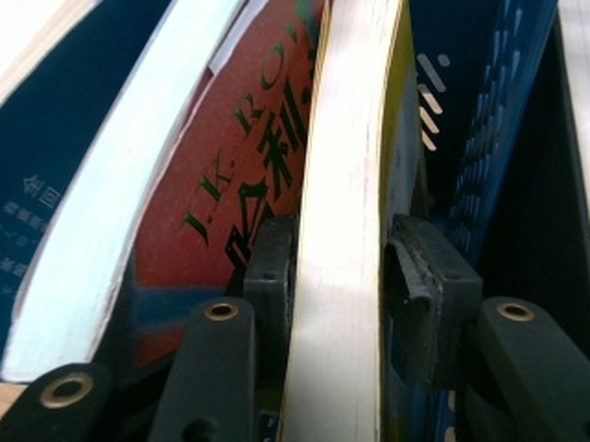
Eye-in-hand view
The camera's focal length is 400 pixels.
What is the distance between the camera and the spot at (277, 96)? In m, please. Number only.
0.090

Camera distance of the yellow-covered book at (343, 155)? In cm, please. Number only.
8.5

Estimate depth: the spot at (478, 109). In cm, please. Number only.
19.2

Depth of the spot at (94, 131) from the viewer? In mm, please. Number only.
112

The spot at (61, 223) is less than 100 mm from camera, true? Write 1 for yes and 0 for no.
1

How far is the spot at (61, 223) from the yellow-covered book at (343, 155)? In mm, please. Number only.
54

